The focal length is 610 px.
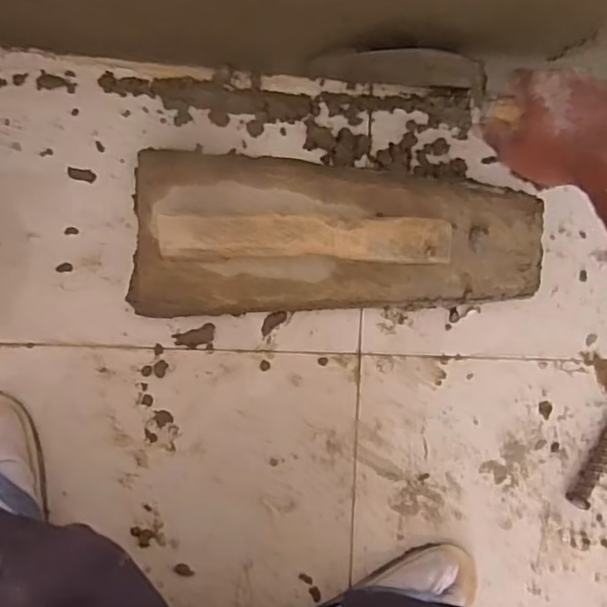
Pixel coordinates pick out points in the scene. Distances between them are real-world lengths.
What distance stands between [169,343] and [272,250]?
151mm

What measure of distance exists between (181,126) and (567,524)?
1.948 feet

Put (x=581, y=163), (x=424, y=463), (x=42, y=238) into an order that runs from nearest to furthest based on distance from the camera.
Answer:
(x=581, y=163) → (x=42, y=238) → (x=424, y=463)

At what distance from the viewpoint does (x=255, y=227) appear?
0.53 m

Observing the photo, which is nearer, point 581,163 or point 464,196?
point 581,163

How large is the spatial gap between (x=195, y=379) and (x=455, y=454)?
289 millimetres

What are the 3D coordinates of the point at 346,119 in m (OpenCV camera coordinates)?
(0.044, -0.190, 0.627)

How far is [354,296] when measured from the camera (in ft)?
2.02

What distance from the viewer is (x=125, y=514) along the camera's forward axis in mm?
598

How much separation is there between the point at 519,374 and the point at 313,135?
338 mm

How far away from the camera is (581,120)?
0.45 meters

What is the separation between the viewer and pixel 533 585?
26.35 inches

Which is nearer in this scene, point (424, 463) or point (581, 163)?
point (581, 163)

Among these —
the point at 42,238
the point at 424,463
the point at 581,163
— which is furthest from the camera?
the point at 424,463

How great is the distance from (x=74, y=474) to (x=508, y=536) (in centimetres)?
46.0

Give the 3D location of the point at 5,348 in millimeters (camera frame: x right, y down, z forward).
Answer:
(-284, 43, 581)

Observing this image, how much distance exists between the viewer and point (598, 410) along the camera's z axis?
67.8 centimetres

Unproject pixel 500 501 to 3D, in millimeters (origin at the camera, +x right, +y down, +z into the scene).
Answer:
(214, 215, 663)

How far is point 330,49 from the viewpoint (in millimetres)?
553

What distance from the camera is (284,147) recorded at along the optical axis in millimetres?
622

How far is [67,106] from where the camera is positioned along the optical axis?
1.928 feet

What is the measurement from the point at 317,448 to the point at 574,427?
0.29 metres
